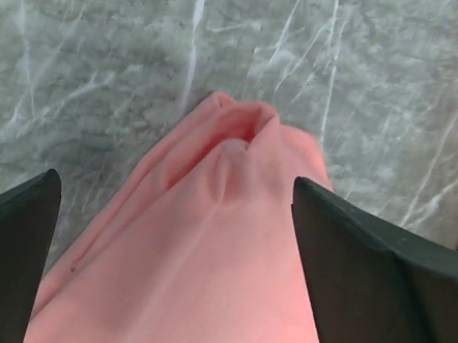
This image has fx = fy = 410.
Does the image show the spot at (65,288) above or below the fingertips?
below
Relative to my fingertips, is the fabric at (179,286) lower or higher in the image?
lower
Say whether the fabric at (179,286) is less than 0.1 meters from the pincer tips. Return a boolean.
true
